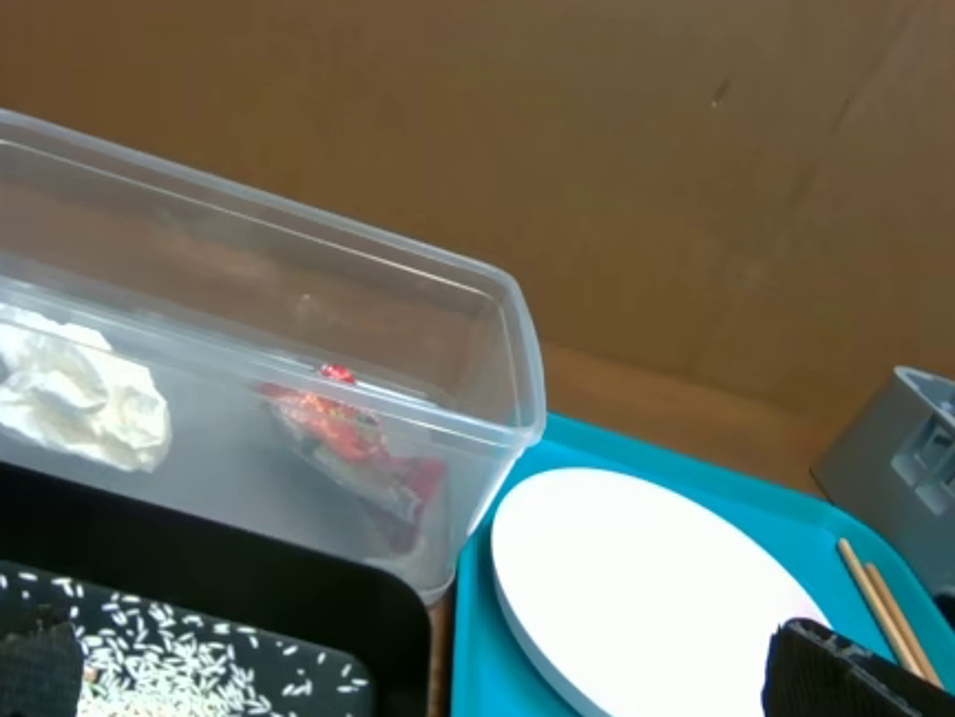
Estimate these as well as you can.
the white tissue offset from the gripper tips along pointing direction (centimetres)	17
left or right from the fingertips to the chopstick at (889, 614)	right
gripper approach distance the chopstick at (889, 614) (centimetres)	26
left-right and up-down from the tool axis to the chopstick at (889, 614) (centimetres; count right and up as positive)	[28, -24]
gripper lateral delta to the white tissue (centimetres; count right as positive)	-13
